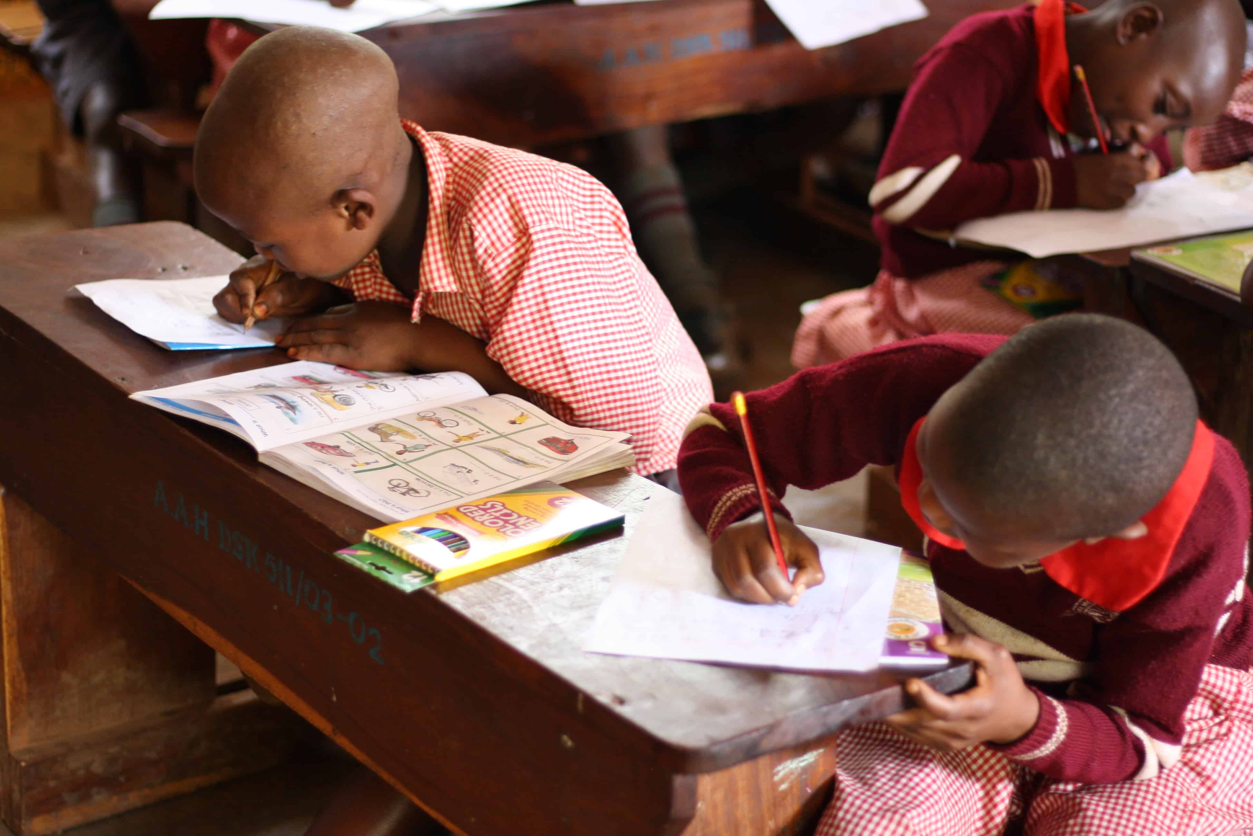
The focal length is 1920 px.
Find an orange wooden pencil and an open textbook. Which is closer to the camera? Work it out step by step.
Orange wooden pencil: pixel (761, 480), depth ≈ 136.3 cm
Open textbook: pixel (391, 432), depth ≈ 155.4 cm
Depths: 136.3 < 155.4
Answer: orange wooden pencil
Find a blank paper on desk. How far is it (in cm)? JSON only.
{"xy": [731, 628], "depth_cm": 129.2}
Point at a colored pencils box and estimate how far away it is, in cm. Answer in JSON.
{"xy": [488, 530], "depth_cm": 139.4}
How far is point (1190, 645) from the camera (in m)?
1.35
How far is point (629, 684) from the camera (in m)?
1.24
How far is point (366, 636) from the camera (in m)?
1.43
